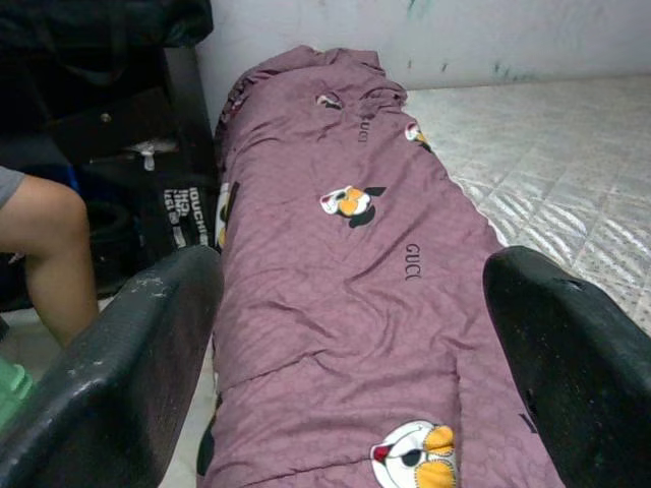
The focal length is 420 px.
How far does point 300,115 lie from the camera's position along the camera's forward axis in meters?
1.013

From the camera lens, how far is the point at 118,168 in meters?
0.996

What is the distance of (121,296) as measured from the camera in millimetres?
71

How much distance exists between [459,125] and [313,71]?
425 mm

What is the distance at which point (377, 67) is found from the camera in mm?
1220

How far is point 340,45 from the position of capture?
1234 mm

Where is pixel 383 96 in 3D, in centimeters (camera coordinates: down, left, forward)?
(-40.5, -15.4, 112.1)

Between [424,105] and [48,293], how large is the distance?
105.0 cm

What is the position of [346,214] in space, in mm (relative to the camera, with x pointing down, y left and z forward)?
(-53, -33, 718)

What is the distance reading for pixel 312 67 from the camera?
1163 mm

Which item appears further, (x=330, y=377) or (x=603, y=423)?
(x=330, y=377)

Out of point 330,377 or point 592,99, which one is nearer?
point 330,377

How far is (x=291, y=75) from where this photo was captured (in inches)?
44.66

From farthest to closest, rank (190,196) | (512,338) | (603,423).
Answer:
(190,196) → (512,338) → (603,423)

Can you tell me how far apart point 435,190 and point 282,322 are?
0.397 metres

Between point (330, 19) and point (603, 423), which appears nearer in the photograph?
point (603, 423)

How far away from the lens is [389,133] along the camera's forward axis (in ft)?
3.152

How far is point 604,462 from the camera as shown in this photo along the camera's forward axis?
6.2 centimetres

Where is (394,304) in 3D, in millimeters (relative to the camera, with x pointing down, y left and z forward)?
(79, -88, 544)

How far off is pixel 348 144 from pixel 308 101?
0.736 ft

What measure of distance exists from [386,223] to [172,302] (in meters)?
0.633

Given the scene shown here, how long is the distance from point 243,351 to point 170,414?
1.509 feet

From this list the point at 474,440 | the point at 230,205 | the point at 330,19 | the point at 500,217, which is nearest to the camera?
the point at 474,440
